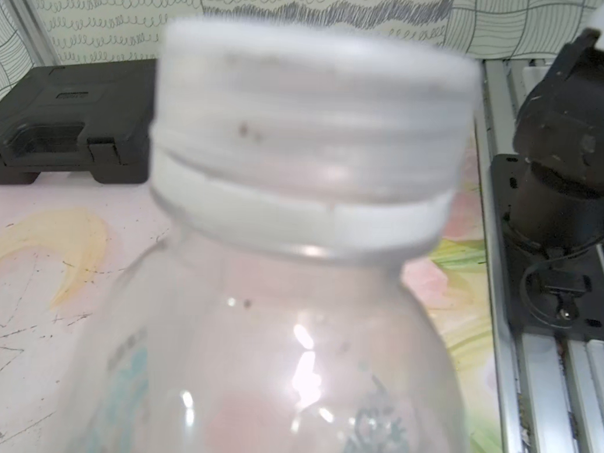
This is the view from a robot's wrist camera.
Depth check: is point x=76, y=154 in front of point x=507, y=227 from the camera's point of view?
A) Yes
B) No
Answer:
B
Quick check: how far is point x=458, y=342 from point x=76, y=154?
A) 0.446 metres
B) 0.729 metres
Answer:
A
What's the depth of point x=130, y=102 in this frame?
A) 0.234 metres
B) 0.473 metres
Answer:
B
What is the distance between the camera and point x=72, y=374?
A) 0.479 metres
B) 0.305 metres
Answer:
B
